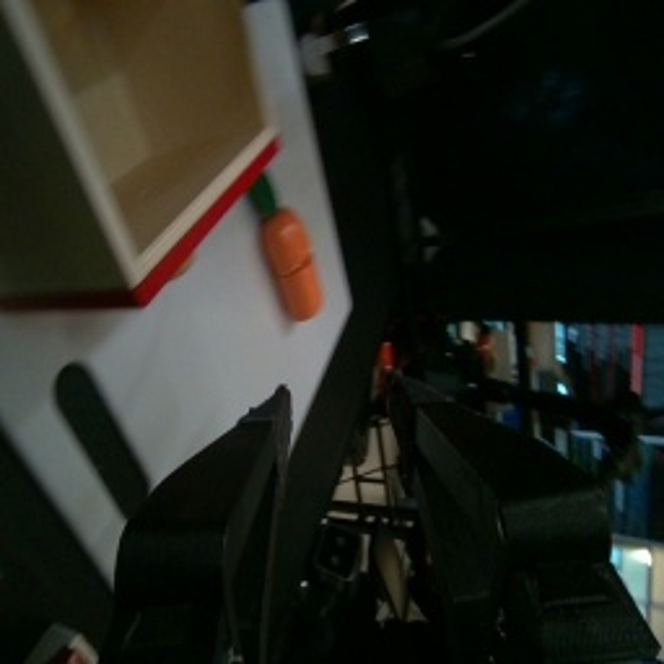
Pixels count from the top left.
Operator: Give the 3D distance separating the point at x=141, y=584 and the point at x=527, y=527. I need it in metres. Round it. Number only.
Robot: 0.07
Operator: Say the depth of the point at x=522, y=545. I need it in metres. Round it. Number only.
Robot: 0.07
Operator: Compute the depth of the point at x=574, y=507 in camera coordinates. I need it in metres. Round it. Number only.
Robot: 0.07
